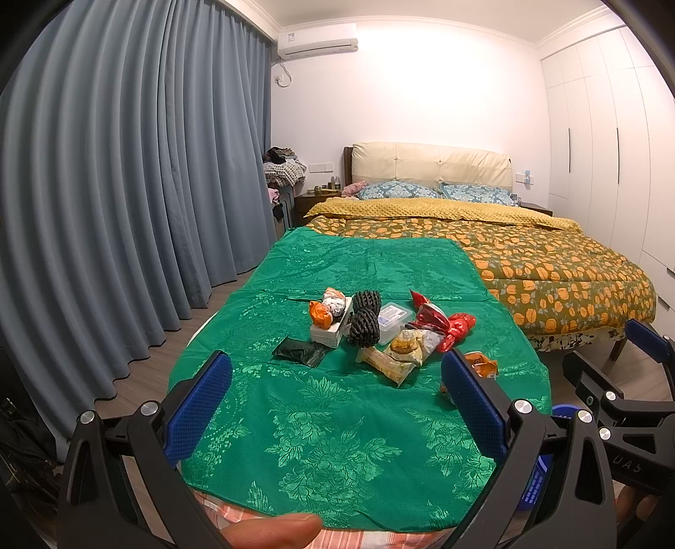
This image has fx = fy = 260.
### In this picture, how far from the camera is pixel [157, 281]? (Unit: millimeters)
1139 millimeters.

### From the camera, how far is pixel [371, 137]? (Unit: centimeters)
229.3 centimeters.

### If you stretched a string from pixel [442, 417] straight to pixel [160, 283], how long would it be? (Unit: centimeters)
Roughly 140.1 centimeters.

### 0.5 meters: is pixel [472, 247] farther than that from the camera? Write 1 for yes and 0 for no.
1

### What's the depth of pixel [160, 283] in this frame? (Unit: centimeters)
It's 115.5 centimeters away.

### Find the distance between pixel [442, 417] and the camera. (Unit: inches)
11.3 inches, roughly.

